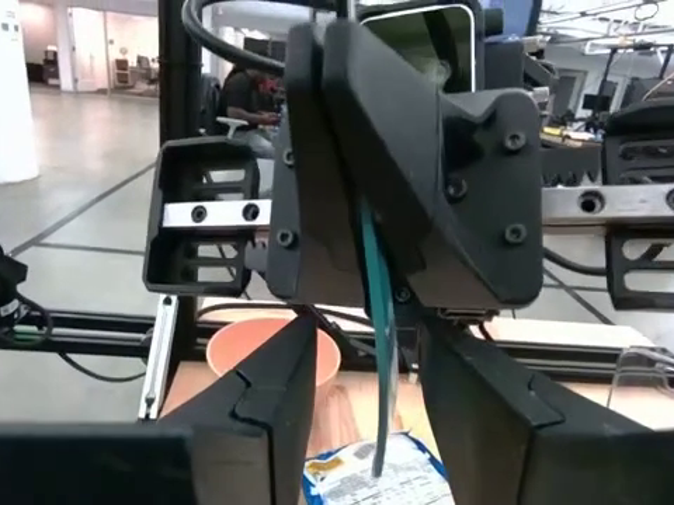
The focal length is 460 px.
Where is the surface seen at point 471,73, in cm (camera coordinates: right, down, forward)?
(4.9, -6.5, 16.7)

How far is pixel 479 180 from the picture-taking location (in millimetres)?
125

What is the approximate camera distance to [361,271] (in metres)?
0.119

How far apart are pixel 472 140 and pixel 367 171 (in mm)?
51

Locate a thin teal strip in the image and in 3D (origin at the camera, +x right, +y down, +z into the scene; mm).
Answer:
(377,303), at (10, 13, 114)

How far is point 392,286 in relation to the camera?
124 millimetres

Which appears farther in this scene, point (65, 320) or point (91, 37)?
point (91, 37)

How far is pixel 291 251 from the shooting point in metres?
0.133

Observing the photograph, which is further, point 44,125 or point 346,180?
point 44,125

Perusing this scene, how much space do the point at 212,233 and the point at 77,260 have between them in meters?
3.001

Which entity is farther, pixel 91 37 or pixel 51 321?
pixel 91 37

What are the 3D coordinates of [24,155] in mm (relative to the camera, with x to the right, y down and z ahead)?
(-2694, -842, 3839)

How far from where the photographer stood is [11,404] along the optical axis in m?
1.599

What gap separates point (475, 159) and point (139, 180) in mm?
4854

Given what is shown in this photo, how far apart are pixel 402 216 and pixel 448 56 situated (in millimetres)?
101

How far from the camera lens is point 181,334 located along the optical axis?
1.873ft

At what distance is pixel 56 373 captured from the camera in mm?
1783

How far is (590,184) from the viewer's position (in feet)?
0.449
